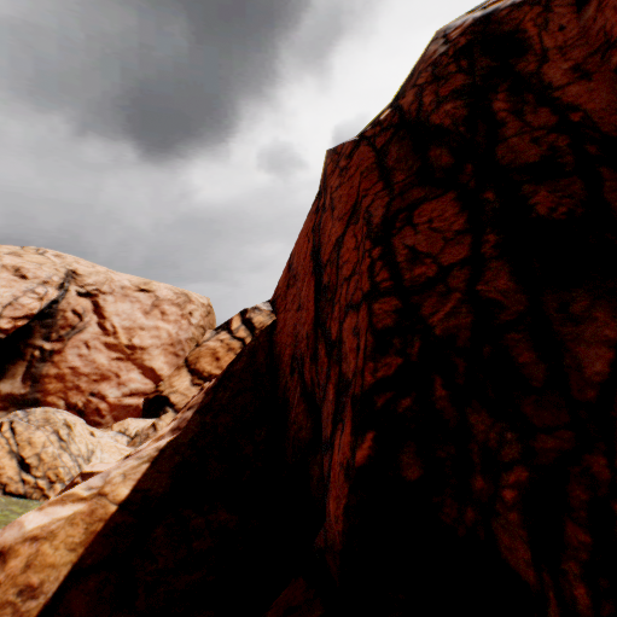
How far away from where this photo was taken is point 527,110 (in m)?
6.65

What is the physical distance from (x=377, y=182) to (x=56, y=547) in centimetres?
1061

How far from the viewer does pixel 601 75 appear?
6012 millimetres

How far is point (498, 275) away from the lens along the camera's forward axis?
527 centimetres

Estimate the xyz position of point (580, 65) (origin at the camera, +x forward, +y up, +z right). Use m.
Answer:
(6.41, 4.06, 4.51)

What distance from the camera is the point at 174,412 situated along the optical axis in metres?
34.0

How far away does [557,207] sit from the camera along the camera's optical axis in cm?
549

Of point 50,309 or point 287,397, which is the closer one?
point 287,397

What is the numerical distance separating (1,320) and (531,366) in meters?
38.8

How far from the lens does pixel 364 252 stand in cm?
699

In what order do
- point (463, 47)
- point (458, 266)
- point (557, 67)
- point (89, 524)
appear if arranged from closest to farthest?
point (458, 266) → point (557, 67) → point (463, 47) → point (89, 524)

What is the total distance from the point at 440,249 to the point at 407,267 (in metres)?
0.56

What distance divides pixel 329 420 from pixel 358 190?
196 inches

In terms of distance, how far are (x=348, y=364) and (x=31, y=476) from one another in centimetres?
2340

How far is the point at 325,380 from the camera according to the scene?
7.98m

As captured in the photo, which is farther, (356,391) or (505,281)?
(356,391)

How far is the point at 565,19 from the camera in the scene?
688cm

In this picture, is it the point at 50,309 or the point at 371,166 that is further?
the point at 50,309

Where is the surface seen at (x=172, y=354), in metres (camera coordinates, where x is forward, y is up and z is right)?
(39.37, -4.59, -14.05)

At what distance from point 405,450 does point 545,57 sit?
23.6 ft

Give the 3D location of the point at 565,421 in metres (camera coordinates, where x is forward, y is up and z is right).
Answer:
(4.26, -1.16, 2.67)

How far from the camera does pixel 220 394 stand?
12.2 m

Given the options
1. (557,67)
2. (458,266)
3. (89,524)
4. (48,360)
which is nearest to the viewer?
(458,266)
